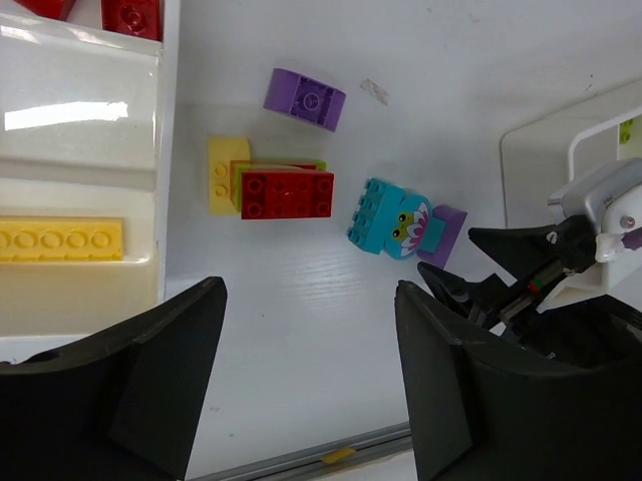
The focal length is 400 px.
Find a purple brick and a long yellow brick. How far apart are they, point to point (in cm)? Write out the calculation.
Purple brick: at (303, 98), depth ≈ 30.4 cm
Long yellow brick: at (60, 242), depth ≈ 28.4 cm
Difference across the image ≈ 20.8 cm
Depth difference = 30.4 - 28.4 = 2.0 cm
Straight-line distance = √(difference across the image² + depth difference²) = √(20.8² + 2.0²) = 20.9 cm
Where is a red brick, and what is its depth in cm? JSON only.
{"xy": [286, 193], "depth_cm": 26.5}
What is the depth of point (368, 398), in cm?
45.6
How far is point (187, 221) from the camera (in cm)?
32.4
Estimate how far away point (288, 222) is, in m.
0.35
